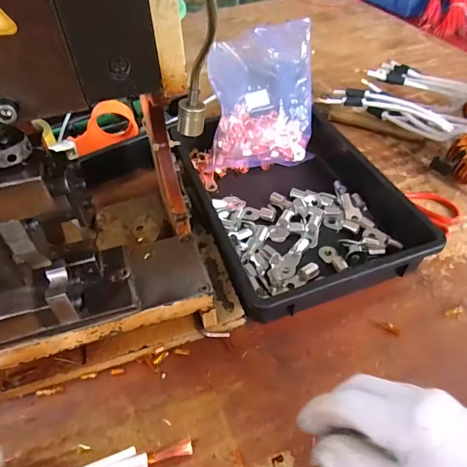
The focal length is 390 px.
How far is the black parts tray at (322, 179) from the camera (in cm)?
55.5
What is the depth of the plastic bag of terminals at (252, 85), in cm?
62.7
